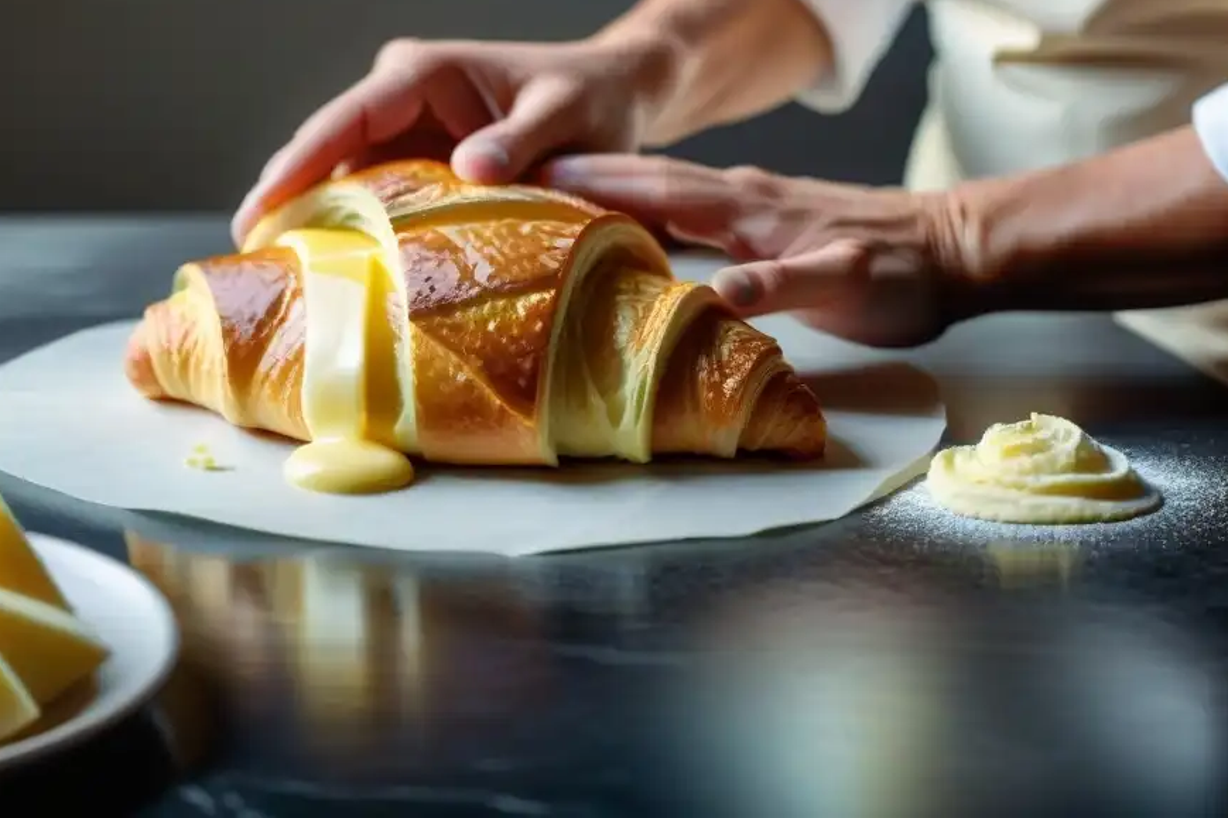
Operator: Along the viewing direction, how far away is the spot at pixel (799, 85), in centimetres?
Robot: It's 132.4 centimetres away.
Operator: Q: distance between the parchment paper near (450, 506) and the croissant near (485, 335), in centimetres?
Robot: Just about 6.6 centimetres.
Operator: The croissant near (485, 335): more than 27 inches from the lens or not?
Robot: yes
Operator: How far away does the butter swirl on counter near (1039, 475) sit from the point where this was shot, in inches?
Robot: Depth: 33.1 inches.
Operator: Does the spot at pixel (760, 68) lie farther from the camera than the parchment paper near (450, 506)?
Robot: yes
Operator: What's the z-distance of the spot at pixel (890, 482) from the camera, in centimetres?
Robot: Depth: 86.9 centimetres.
